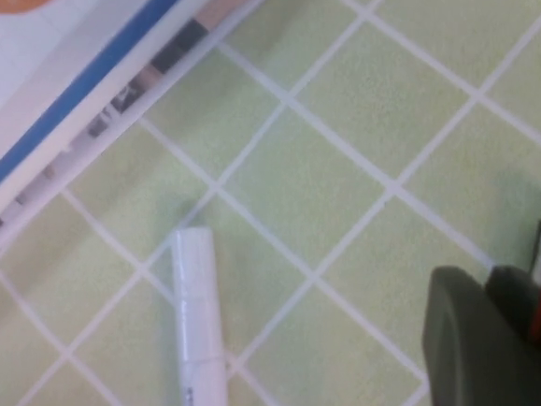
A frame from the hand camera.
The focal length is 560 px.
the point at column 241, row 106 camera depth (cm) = 20.4
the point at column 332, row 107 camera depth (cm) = 19.7
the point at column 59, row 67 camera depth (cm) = 18.8
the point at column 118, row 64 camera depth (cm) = 20.0
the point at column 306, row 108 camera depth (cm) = 19.9
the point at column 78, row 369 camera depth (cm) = 20.0
